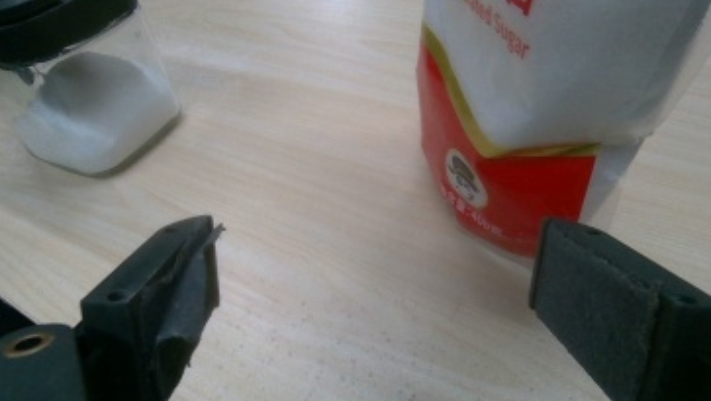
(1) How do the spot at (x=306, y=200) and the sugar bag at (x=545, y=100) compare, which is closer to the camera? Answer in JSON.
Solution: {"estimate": "sugar bag at (x=545, y=100)"}
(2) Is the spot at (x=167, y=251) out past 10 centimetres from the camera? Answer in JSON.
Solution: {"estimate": false}
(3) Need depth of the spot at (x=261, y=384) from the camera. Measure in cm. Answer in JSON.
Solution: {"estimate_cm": 14.1}
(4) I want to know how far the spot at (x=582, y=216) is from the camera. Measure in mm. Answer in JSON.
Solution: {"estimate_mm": 127}
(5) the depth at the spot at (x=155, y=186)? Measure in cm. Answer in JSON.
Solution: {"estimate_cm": 21.4}
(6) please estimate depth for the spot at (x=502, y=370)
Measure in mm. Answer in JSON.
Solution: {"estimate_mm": 140}
